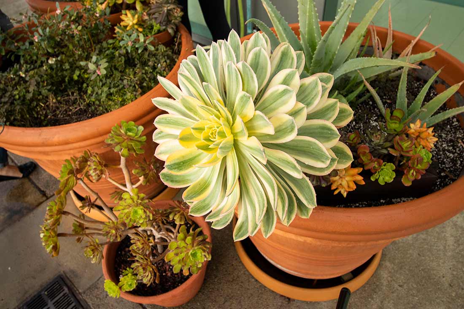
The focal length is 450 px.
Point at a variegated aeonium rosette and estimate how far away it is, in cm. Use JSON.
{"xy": [249, 134], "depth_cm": 57.5}
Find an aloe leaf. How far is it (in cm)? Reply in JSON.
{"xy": [370, 63], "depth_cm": 64.6}
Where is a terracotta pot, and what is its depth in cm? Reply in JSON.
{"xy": [171, 295], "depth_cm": 83.0}
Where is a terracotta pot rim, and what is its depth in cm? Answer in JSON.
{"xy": [177, 289], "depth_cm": 83.5}
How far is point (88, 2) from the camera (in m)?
1.016
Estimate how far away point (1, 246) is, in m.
1.080
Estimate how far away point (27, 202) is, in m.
1.157
